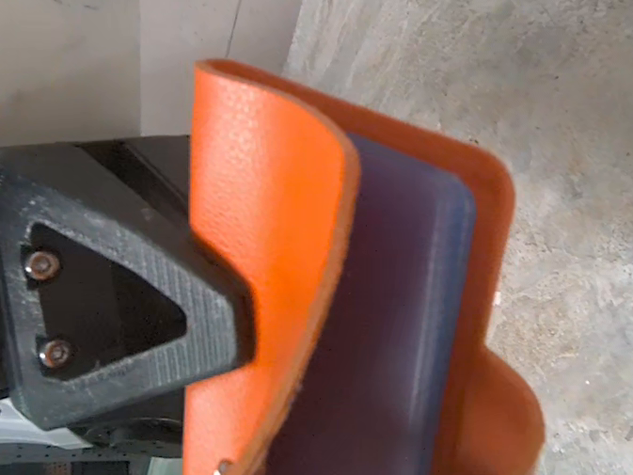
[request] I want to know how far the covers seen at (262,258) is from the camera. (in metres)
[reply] 0.120 metres
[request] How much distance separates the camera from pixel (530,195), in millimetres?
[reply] 290 millimetres
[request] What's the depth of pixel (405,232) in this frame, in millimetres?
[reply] 93 millimetres
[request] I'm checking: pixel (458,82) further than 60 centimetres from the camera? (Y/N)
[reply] N
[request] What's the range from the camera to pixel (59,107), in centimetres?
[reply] 19.3 centimetres
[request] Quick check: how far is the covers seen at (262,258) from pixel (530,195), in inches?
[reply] 8.0 inches
